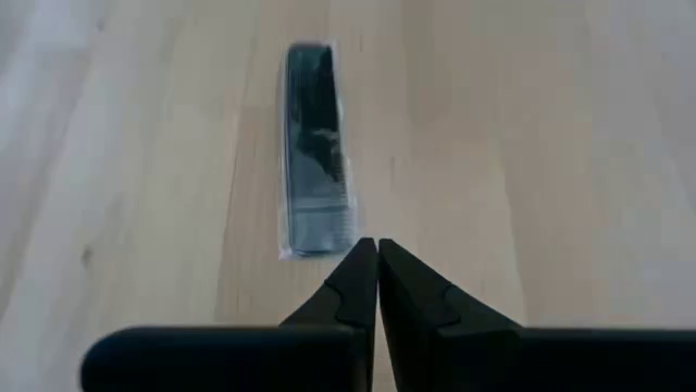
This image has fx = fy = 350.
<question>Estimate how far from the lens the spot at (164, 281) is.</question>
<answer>Maybe 16.2 cm.</answer>
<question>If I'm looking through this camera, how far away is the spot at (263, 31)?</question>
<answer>Roughly 21.9 cm.</answer>
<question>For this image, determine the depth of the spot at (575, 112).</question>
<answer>It's roughly 19.6 cm from the lens.</answer>
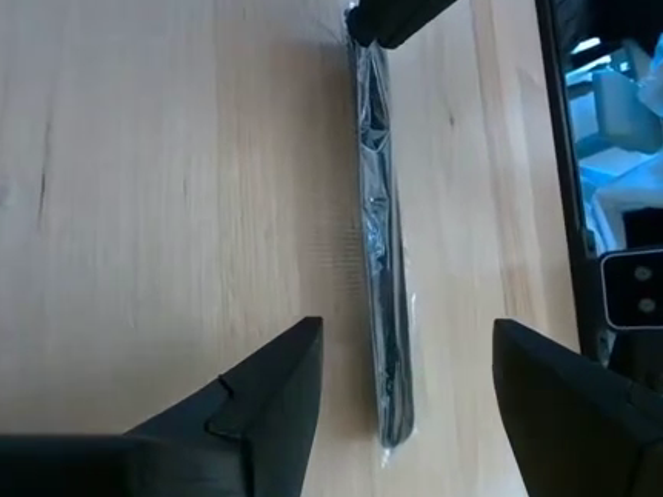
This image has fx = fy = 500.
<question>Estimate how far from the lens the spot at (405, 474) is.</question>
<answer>Maybe 14.5 cm.</answer>
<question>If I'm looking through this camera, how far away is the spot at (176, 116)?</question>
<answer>Roughly 10.7 cm.</answer>
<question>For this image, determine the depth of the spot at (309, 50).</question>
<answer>It's roughly 13.9 cm from the lens.</answer>
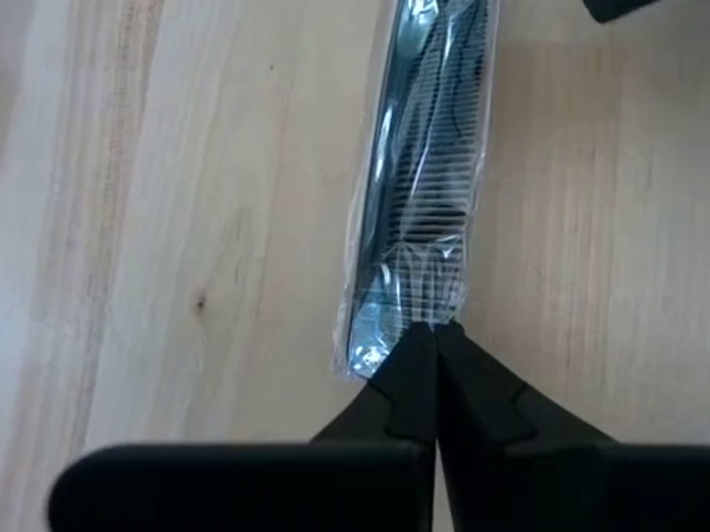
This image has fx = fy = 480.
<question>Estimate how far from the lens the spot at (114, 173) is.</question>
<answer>Maybe 15.2 cm.</answer>
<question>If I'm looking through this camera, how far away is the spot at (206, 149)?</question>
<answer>Roughly 14.7 cm.</answer>
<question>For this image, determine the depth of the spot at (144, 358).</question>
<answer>It's roughly 14.2 cm from the lens.</answer>
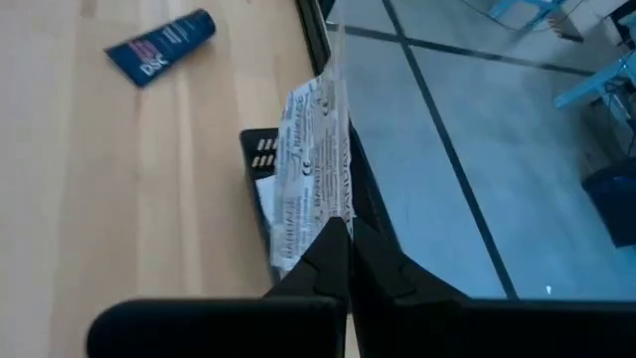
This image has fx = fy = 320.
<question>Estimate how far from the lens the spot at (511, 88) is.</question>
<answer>Maybe 239.2 cm.</answer>
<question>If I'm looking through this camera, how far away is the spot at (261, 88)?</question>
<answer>Roughly 35.3 cm.</answer>
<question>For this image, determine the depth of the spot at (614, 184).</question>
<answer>It's roughly 206.4 cm from the lens.</answer>
